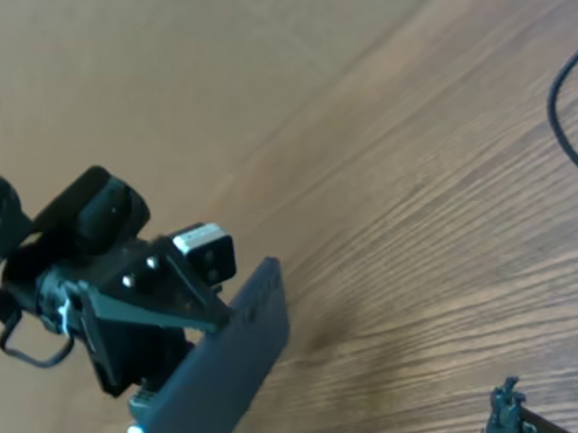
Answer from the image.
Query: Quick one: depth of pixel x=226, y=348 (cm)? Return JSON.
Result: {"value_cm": 30.8}
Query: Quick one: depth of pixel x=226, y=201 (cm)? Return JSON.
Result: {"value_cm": 81.4}
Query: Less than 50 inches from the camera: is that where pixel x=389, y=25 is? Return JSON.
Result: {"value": true}
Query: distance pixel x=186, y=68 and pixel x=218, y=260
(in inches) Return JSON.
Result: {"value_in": 15.7}
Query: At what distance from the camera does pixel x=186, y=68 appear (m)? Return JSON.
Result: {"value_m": 0.715}
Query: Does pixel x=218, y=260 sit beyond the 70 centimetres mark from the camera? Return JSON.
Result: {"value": false}
